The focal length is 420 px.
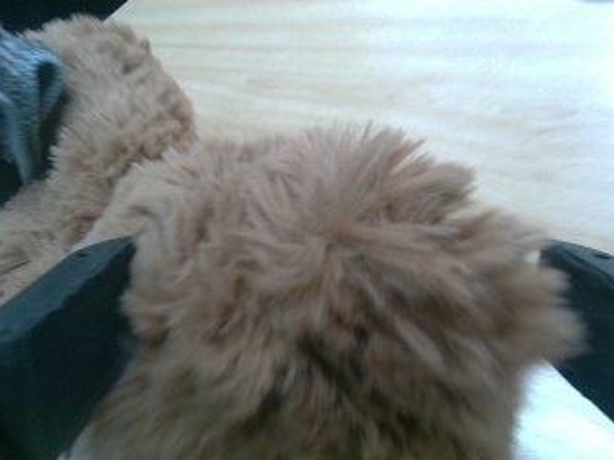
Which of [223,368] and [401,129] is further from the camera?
[401,129]

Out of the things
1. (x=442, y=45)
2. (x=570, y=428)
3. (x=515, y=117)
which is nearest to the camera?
(x=570, y=428)

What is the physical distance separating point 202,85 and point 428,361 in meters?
0.344

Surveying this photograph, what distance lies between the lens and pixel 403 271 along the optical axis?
7.1 centimetres

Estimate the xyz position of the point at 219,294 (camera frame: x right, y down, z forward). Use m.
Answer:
(-0.017, 0.012, 0.079)

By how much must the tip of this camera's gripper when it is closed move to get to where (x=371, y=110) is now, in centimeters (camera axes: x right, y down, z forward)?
(3.6, -8.4, 15.9)

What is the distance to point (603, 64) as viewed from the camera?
0.237 meters

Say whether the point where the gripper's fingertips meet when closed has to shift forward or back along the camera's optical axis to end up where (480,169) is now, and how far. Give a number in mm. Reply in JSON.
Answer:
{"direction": "forward", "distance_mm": 106}

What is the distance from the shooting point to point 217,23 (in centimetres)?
42.9

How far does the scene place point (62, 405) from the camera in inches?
2.51

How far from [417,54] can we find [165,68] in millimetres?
244

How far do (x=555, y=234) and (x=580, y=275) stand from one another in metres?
0.121

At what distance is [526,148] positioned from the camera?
0.713ft

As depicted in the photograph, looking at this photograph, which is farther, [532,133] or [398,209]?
[532,133]

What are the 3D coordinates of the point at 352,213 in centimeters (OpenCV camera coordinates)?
(0.8, -0.3, 7.7)

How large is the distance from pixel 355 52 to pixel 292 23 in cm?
9.4

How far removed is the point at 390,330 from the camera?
0.071 m

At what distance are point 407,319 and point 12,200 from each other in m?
0.150

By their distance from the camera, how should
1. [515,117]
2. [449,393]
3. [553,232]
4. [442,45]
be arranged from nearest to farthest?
[449,393], [553,232], [515,117], [442,45]

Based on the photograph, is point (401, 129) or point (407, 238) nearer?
point (407, 238)

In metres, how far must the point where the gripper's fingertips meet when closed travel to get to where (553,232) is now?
0.126

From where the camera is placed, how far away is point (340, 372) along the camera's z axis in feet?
0.235

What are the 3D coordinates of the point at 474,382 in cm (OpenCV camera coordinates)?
(2.7, 2.5, 6.8)

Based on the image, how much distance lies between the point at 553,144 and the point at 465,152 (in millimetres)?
42

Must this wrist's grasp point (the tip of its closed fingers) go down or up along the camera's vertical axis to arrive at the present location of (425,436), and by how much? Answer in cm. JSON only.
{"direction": "down", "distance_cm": 2.8}

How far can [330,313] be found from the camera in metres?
0.073

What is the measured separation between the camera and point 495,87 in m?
0.251
